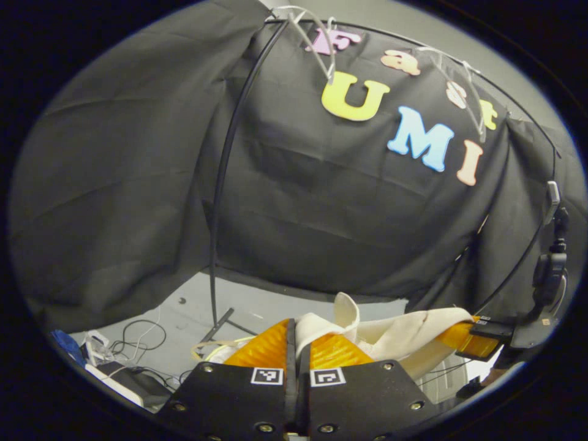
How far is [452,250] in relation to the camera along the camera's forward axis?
3.219 feet

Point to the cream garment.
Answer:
[395,334]

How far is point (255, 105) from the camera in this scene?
80.6 cm

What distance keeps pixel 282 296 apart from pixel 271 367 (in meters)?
1.25

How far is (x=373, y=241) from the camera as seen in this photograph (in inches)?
40.92

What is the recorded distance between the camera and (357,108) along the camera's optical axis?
0.76m

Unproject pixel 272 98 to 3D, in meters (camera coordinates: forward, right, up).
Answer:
(0.790, -0.110, 0.688)

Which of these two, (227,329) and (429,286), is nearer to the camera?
(227,329)

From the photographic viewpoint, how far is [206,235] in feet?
4.02

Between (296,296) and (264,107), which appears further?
(296,296)

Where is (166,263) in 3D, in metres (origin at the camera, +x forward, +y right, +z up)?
(0.951, -0.748, -0.278)

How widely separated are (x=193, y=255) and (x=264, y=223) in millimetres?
573

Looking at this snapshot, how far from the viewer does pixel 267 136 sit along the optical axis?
0.87 m

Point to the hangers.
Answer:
[317,33]

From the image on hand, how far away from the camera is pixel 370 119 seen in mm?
766

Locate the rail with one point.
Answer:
(221, 184)

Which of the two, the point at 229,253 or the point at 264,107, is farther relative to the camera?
the point at 229,253

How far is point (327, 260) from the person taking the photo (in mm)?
1135

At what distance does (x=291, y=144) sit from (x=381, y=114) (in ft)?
1.57

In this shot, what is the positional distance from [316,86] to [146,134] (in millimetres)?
825
